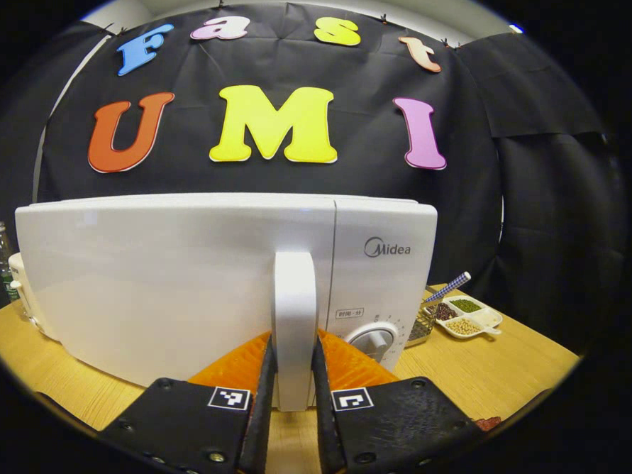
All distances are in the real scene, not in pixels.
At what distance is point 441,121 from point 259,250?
793mm

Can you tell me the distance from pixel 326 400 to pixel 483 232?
832 mm

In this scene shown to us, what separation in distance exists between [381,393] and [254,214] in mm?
113

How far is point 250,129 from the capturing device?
513 millimetres

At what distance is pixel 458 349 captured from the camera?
0.867 ft

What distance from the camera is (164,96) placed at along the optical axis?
0.429 meters

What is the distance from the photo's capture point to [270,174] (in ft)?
1.758

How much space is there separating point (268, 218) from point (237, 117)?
55.1 centimetres

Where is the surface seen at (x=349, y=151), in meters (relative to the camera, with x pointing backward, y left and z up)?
(-0.557, -0.092, 0.255)

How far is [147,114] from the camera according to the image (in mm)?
426

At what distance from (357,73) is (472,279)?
887 millimetres

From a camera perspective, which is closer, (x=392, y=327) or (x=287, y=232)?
(x=287, y=232)

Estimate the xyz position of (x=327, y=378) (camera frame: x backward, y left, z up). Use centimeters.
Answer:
(-8.6, -0.7, -7.4)

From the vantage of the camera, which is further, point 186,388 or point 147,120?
point 147,120

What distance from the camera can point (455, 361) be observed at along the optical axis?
0.237 m

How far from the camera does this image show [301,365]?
0.115 m

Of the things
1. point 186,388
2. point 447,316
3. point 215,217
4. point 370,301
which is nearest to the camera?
point 186,388

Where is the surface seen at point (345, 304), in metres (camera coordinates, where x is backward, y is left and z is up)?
(-0.138, -0.020, -0.049)

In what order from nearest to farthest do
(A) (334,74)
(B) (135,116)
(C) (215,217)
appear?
(C) (215,217) < (B) (135,116) < (A) (334,74)

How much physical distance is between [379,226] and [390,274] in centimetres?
3.7

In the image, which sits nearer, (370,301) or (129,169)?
(370,301)

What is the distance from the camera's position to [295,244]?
123 millimetres

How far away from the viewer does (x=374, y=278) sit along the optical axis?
136 mm
